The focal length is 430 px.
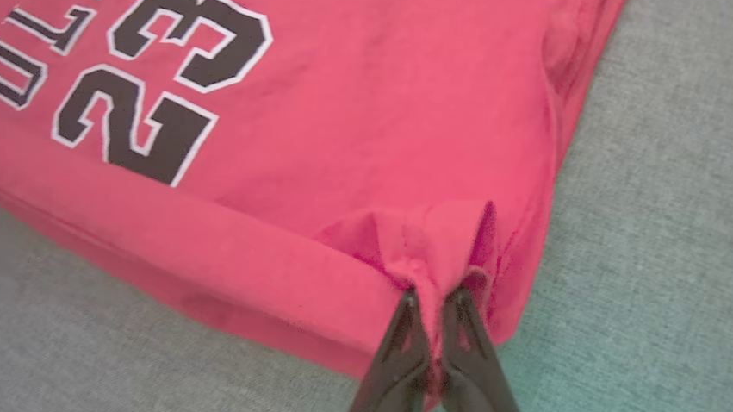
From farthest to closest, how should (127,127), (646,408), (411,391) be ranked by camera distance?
(127,127) > (646,408) > (411,391)

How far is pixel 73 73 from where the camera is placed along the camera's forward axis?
0.711 ft

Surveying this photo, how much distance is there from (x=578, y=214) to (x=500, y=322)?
4.6 centimetres

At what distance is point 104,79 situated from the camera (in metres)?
0.208

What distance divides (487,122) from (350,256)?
69mm

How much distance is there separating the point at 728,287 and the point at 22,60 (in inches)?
12.31

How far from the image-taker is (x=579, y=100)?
146 millimetres

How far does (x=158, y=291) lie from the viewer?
16.0 cm

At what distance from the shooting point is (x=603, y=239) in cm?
12.7

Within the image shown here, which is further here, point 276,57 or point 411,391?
point 276,57

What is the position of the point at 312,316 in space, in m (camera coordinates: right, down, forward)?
(-0.015, 0.031, 0.118)

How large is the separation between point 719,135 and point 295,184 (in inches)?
5.81

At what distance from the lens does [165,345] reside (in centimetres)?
15.8

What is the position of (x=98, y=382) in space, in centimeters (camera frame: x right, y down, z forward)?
(-9.9, 6.5, 16.2)

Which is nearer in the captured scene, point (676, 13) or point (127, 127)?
point (676, 13)

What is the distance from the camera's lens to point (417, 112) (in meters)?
0.161

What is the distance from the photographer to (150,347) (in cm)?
16.0

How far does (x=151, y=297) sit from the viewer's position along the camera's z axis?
0.166 m

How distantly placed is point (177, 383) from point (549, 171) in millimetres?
147

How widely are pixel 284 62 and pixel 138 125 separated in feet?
0.216

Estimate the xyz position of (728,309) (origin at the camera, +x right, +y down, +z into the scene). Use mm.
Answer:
(108, 30, 109)

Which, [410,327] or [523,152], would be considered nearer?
[410,327]

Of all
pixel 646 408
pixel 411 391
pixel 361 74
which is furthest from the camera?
pixel 361 74
